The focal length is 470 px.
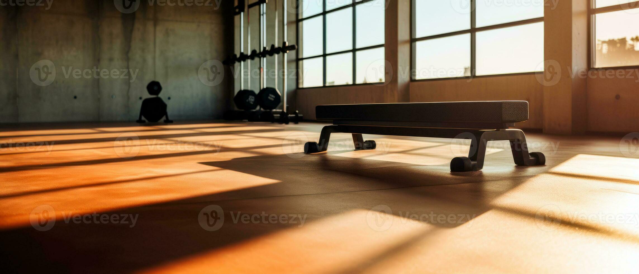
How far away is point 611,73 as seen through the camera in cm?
536

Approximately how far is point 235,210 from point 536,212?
949mm

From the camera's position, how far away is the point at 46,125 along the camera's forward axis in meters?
8.45

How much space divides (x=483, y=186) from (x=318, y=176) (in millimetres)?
741

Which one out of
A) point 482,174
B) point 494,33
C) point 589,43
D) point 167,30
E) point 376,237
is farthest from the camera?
point 167,30

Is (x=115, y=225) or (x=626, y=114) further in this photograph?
(x=626, y=114)

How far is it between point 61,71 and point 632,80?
10333 millimetres

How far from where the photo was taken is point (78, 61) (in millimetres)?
10391

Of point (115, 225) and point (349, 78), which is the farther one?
point (349, 78)

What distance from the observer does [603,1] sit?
5539mm

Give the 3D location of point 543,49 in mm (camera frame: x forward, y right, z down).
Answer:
(6121, 2892, -1128)

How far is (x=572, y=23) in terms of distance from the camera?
5.37 m

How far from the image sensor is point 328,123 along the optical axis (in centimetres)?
913

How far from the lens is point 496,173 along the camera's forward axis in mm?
2375

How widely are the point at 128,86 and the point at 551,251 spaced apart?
438 inches

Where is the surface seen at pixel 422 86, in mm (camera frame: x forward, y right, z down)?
(7789, 1691, -825)

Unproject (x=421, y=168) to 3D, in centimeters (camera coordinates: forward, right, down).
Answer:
(256, 55, 17)

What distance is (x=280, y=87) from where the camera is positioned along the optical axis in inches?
448

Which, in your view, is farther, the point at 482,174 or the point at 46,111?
the point at 46,111

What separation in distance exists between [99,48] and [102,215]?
1038 cm

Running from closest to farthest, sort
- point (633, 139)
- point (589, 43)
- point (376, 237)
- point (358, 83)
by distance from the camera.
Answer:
point (376, 237)
point (633, 139)
point (589, 43)
point (358, 83)

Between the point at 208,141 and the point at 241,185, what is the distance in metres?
2.91

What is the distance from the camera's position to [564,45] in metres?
5.45
